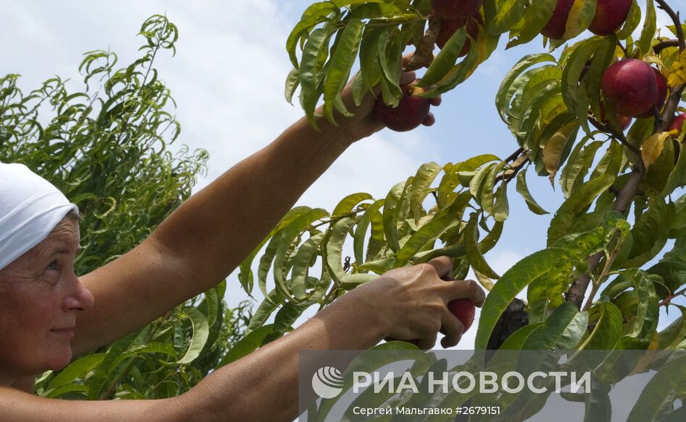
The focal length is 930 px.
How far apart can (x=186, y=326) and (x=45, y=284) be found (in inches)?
15.6

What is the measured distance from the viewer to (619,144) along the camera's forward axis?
49.5 inches

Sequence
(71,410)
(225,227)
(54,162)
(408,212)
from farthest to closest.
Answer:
(54,162) > (225,227) > (408,212) > (71,410)

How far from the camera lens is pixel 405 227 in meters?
1.36

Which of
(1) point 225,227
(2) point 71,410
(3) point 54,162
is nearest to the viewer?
(2) point 71,410

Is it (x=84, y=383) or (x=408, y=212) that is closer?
(x=408, y=212)

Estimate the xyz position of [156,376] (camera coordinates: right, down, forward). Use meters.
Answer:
(-0.36, 0.32, 1.78)

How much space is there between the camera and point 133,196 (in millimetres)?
6162

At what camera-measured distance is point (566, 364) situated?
952 mm

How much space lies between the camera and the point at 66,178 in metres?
5.50

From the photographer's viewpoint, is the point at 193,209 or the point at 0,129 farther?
the point at 0,129

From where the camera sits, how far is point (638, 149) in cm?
125

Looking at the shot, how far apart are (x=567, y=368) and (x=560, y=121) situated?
41 cm

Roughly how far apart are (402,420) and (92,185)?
4.70 meters

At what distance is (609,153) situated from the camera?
4.13 ft

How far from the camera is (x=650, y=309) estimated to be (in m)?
0.93

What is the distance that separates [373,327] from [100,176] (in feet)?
15.1

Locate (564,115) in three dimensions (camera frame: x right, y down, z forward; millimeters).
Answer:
(290, -125, 1239)

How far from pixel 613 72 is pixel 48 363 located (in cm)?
88

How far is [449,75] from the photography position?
1219 mm

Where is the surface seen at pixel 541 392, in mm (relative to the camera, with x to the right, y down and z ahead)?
(200, 184, 956)

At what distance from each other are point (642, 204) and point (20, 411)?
0.84 metres

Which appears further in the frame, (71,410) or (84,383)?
(84,383)
